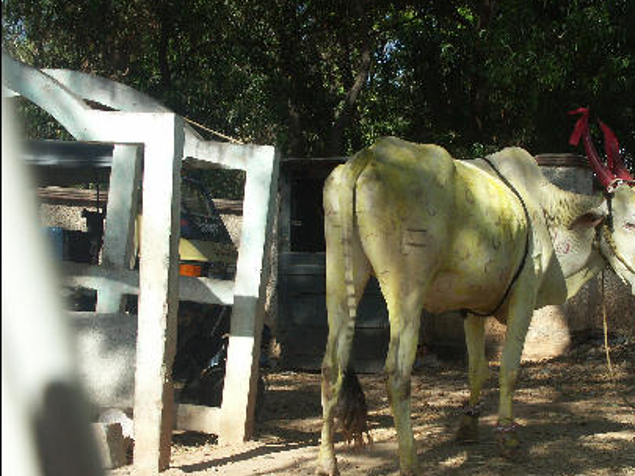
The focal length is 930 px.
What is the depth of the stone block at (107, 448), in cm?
467.2
